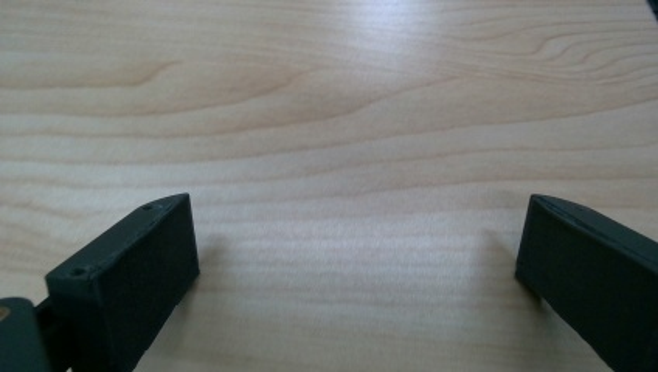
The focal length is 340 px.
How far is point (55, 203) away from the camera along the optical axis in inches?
4.17

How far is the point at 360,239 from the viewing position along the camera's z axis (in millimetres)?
100

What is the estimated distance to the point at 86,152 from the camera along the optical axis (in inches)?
4.51

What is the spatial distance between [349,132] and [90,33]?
0.391 ft

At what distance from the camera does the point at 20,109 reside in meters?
0.123

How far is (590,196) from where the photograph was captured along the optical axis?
0.350ft

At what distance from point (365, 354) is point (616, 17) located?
173 millimetres

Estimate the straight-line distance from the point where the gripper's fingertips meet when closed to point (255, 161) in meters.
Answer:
0.036

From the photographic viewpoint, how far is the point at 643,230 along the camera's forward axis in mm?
101

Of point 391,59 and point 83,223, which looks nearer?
point 83,223

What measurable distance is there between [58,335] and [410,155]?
0.099 metres

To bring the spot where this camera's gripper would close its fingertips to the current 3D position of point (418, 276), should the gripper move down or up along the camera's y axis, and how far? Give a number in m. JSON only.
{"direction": "down", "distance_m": 0.019}

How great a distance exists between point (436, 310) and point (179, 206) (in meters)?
0.071

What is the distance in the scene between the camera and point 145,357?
0.087 m

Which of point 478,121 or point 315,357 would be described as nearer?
point 315,357

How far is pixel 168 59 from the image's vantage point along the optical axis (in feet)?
0.440

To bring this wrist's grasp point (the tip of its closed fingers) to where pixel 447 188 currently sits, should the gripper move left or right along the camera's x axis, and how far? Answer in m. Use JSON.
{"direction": "right", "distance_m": 0.029}

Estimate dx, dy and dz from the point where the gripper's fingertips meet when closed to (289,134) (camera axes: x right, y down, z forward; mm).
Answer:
(-22, -25, 5)

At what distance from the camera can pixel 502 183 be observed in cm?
10.9

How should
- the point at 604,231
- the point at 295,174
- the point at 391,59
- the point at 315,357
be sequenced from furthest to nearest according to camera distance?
the point at 391,59 → the point at 295,174 → the point at 315,357 → the point at 604,231

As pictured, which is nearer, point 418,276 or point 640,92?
point 418,276

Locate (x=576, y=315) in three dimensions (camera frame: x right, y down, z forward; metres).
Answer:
(0.050, 0.026, 0.068)

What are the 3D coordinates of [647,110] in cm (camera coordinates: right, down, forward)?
(11.6, -2.7, 12.2)

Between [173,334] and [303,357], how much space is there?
0.035 meters

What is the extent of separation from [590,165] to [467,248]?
0.178 ft

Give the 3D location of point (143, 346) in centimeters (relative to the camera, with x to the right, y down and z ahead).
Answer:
(-3.6, 3.1, 6.5)

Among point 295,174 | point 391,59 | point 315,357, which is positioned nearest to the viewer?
point 315,357
